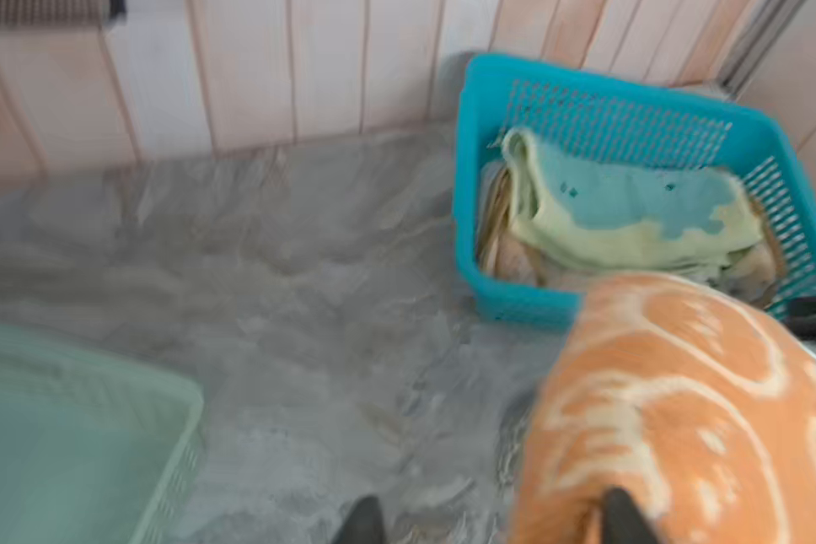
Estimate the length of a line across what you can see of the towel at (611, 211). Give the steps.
True span ≈ 24.1 cm
Opposite edges: (511, 190), (759, 242)
Span in the image = √((759 − 511)² + (242 − 190)²) = 253 px
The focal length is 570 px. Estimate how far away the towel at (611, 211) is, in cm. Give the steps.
Distance from the camera = focal length × true span / span in the image = 570 × 24.1 / 253 = 54.3 cm
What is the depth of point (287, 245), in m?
0.512
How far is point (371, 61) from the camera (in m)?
0.563
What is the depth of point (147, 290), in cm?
46.0
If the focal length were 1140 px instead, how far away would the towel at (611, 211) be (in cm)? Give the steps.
Distance from the camera = focal length × true span / span in the image = 1140 × 24.1 / 253 = 108.6 cm
